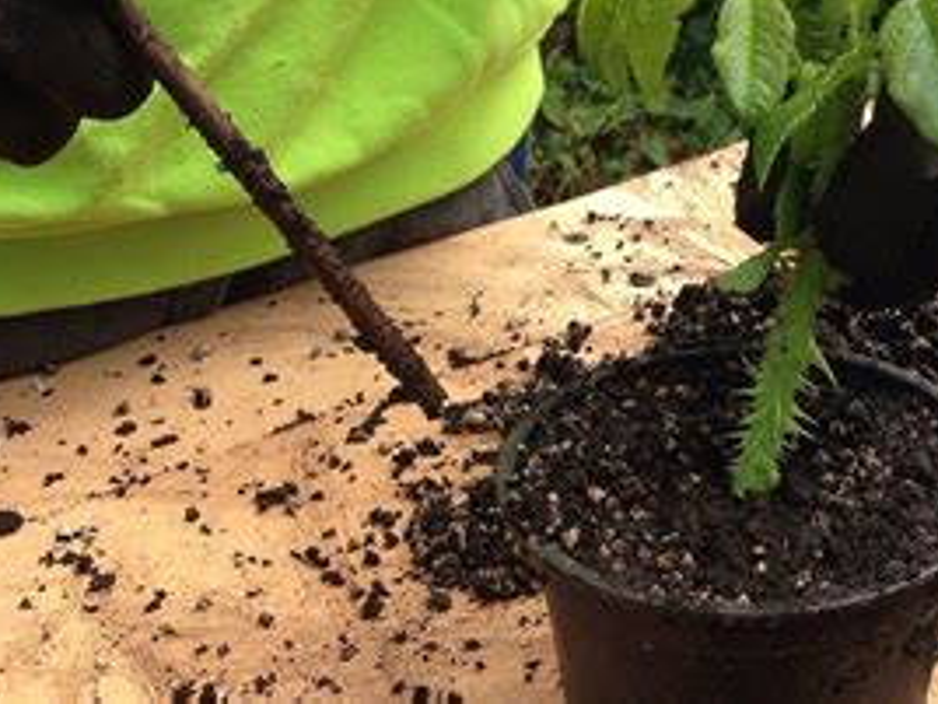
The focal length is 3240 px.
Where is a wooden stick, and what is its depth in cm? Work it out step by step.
Position in the image: (281, 208)
Edge pixels: (120, 5), (442, 408)
Size in the image = sqrt((442 - 120)**2 + (408 - 5)**2) = 516 px
Real size ~ 12.1 cm
Distance from the camera = focal length * real size / size in the image = 3240 * 12.1 / 516 = 76.0 cm
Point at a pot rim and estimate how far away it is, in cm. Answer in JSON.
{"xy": [771, 607], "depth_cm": 66.1}
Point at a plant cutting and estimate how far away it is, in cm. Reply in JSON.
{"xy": [866, 40], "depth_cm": 66.2}
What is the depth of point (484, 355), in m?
0.87
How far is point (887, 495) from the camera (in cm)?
70.0
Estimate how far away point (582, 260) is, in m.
0.93
